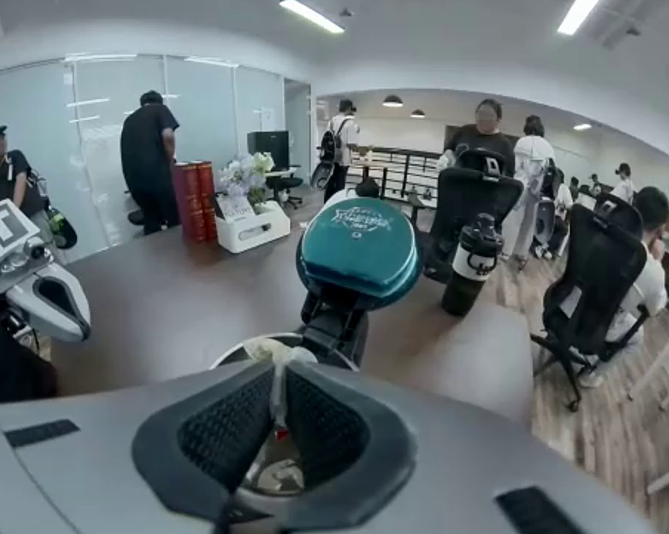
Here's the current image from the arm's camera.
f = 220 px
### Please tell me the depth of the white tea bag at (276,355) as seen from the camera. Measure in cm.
The camera is 11.0 centimeters from the white tea bag at (276,355).

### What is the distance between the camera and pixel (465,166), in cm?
Roughly 113.8 centimeters from the viewpoint.

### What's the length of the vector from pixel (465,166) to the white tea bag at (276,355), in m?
That's roughly 1.416 meters.

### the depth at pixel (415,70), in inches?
The depth is 123.9 inches.

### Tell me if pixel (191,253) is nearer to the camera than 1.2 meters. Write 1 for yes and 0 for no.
1

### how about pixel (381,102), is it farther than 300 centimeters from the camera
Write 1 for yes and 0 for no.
1

